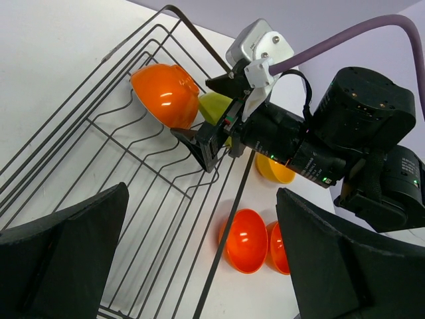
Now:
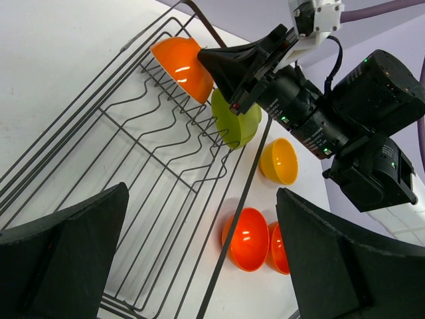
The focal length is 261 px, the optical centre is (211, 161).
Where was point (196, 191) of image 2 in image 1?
[190, 197]
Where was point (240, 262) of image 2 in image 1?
[237, 264]
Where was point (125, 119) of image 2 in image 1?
[113, 129]
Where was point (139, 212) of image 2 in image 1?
[133, 218]
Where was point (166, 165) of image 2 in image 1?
[158, 172]
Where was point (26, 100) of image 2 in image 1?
[13, 113]
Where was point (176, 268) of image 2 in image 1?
[173, 274]
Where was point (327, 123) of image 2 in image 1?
moved
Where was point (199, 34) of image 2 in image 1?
[186, 38]
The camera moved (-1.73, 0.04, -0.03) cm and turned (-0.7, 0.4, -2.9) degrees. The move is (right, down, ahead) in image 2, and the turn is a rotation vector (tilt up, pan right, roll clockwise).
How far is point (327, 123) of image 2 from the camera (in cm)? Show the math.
Match in image 1: it moved, so can't triangulate
Depth ~ 28.2 cm
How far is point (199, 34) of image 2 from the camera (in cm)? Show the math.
Match in image 1: (186, 38)
Lens distortion: small
Without the rotation = (186, 38) rotated by (0.7, -0.4, 2.9) degrees = (190, 33)
Parallax in x = 190 - 199 = -9 px, too small to triangulate
Depth ~ 55.9 cm
